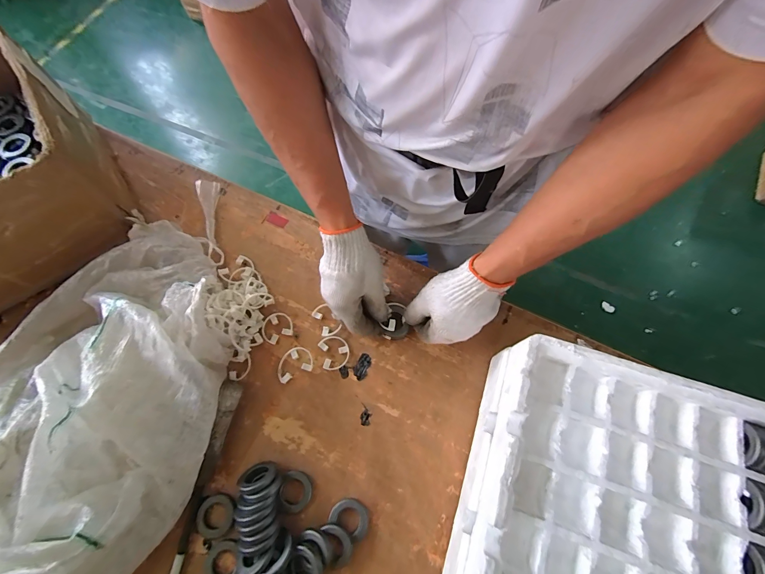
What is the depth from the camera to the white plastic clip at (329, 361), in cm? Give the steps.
Opposite edges: (333, 334), (333, 371)
Physical size across the view ≈ 5.1 cm
Apparent size = 371 − 334 = 37 px
Focal length ≈ 330 px
Depth = focal length × physical size ÷ apparent size = 330 × 5.1 ÷ 37 = 45.5 cm
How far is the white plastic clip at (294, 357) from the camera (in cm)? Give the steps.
Opposite edges: (276, 374), (312, 356)
Physical size across the view ≈ 5.4 cm
Apparent size = √((312 − 276)² + (374 − 356)²) = 40 px
Depth = focal length × physical size ÷ apparent size = 330 × 5.4 ÷ 40 = 44.6 cm
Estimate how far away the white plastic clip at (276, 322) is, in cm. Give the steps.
Opposite edges: (275, 311), (275, 344)
Physical size across the view ≈ 4.6 cm
Apparent size = 344 − 311 = 33 px
Depth = focal length × physical size ÷ apparent size = 330 × 4.6 ÷ 33 = 46.0 cm
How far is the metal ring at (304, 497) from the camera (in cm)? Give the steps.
Opposite edges: (294, 469), (294, 514)
Physical size across the view ≈ 5.3 cm
Apparent size = 514 − 469 = 45 px
Depth = focal length × physical size ÷ apparent size = 330 × 5.3 ÷ 45 = 38.9 cm
